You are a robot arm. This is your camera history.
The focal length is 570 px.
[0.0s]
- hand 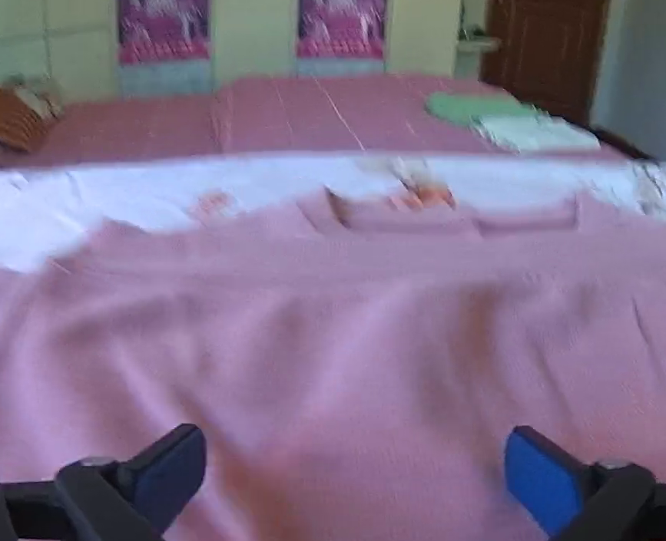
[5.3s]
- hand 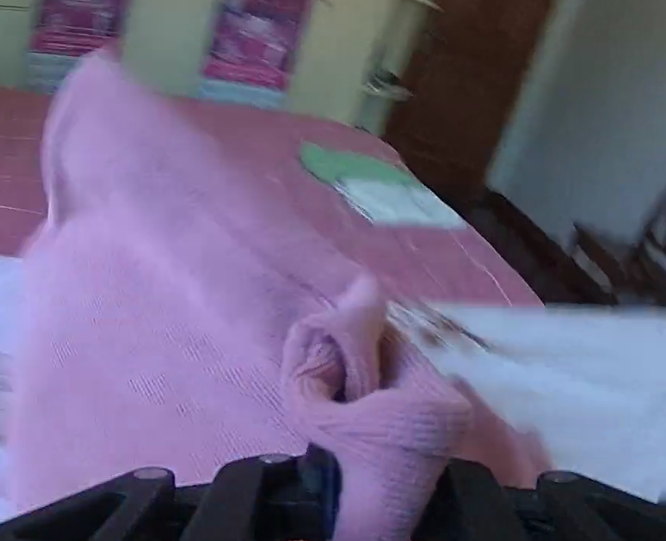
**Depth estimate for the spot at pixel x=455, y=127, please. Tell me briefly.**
About 323 centimetres from the camera.

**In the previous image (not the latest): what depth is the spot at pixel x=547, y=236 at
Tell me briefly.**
31 centimetres.

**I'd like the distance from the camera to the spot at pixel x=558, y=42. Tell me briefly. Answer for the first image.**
294 centimetres, roughly.

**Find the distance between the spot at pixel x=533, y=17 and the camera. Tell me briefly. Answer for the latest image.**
Looks like 298 centimetres.

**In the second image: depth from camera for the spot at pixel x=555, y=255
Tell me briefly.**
About 292 centimetres.

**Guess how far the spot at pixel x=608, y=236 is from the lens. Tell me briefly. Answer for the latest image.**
That's 244 centimetres.

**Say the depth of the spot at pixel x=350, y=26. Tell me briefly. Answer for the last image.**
I'd say 235 centimetres.

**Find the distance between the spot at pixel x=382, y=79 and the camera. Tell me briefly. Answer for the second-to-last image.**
The camera is 184 centimetres from the spot at pixel x=382, y=79.

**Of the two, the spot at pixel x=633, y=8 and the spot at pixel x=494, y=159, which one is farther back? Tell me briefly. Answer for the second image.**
I think the spot at pixel x=494, y=159.

